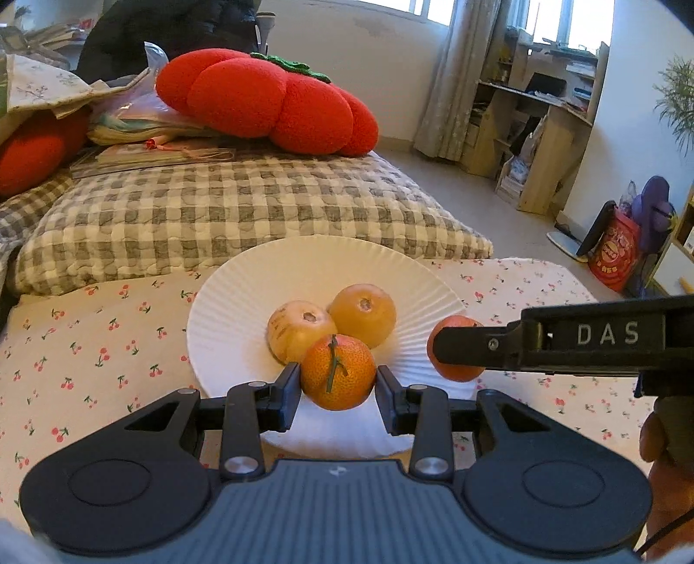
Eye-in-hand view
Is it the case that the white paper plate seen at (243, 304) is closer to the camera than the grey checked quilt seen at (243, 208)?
yes
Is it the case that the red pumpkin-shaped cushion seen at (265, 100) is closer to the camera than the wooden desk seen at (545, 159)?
yes
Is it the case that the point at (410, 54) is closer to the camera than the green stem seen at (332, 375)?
no
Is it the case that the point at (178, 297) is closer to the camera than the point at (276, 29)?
yes
